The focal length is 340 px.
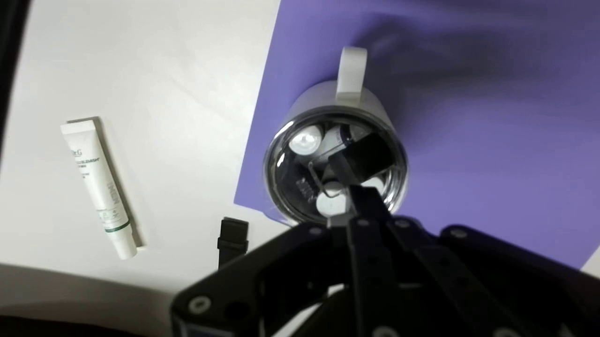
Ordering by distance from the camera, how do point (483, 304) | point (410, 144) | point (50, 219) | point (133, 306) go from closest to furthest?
point (483, 304)
point (410, 144)
point (50, 219)
point (133, 306)

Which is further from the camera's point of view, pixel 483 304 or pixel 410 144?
pixel 410 144

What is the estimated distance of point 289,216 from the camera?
21.9 cm

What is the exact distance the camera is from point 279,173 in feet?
0.685

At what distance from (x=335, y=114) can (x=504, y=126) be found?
0.168 m

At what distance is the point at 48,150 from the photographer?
1.091 feet

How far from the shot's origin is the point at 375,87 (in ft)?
0.905

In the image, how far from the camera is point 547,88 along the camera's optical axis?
26.3 cm

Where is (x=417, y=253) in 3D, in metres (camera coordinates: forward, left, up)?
(0.102, -0.034, -0.025)

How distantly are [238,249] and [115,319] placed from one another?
0.203 meters

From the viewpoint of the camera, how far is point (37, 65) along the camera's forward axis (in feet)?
0.981

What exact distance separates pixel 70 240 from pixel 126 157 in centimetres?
13.4

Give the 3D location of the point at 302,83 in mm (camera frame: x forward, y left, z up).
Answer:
(280, 0, 71)

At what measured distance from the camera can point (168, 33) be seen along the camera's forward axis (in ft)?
0.907

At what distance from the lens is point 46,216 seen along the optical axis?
366 millimetres

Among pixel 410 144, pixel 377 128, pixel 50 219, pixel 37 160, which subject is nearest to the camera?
pixel 377 128

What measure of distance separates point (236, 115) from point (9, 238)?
309mm

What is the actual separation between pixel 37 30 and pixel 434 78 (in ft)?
1.074

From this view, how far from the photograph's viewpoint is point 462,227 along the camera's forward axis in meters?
0.124

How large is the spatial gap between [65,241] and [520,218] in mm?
461

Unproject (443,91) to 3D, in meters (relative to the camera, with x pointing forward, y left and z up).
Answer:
(0.272, -0.112, 0.063)

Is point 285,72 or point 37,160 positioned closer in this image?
point 285,72

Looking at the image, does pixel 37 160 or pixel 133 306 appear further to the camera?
pixel 133 306
